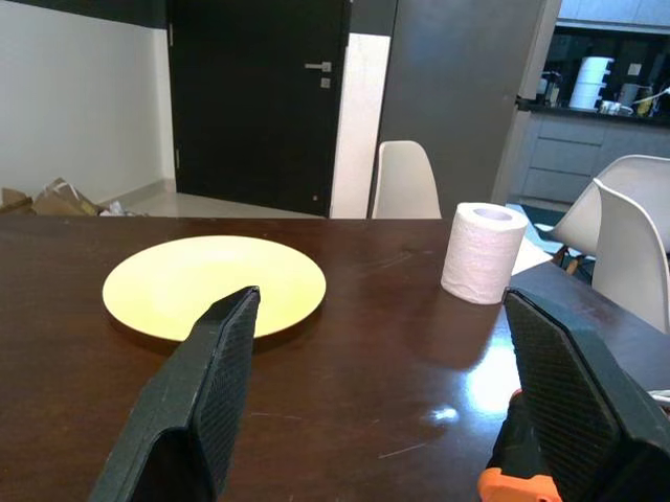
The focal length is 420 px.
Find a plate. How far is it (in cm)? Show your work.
Position in the image: (157, 293)
Opposite edges: (102, 292), (324, 283)
Apparent size = sqrt((324 - 102)^2 + (292 - 283)^2) = 222 px
True size: about 21.1 cm
Distance = focal length * true size / apparent size = 420 * 21.1 / 222 = 39.9 cm
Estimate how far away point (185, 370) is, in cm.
7.2
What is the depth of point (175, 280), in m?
0.44
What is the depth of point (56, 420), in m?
0.27
